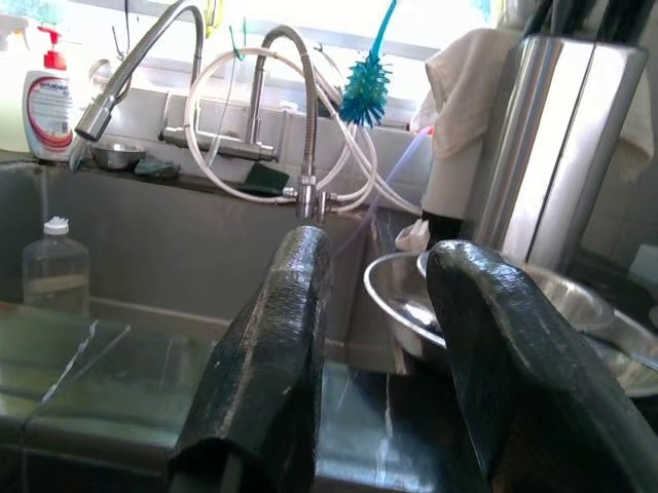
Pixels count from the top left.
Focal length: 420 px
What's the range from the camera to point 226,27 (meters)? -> 0.623 meters
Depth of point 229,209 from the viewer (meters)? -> 0.637 meters
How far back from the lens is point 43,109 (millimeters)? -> 613 millimeters
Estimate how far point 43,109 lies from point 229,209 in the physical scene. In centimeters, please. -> 31.4 centimeters
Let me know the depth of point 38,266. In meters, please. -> 0.564 meters
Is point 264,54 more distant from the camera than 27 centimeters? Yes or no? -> yes
